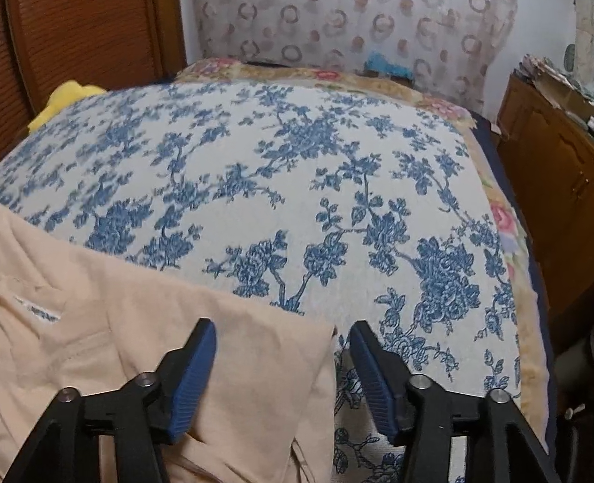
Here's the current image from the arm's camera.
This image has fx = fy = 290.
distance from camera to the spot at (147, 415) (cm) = 5.9
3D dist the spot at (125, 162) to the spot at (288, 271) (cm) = 19.6
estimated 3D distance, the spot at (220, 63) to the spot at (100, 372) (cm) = 151.9
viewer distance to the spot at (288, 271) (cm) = 15.6
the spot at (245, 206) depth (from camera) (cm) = 18.9
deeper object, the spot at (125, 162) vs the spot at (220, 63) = spot at (220, 63)
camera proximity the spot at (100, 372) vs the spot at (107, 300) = spot at (100, 372)
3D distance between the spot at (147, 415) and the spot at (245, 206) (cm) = 14.9
